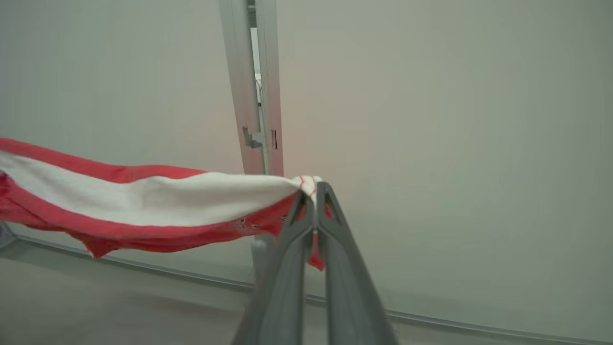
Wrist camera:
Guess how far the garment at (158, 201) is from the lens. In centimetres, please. 16.3 centimetres
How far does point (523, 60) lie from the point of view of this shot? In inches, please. 11.3 inches
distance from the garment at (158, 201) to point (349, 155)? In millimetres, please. 292 millimetres
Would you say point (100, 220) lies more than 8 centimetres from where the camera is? yes
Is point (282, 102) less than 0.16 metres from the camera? no
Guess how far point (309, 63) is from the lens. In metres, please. 0.343 metres
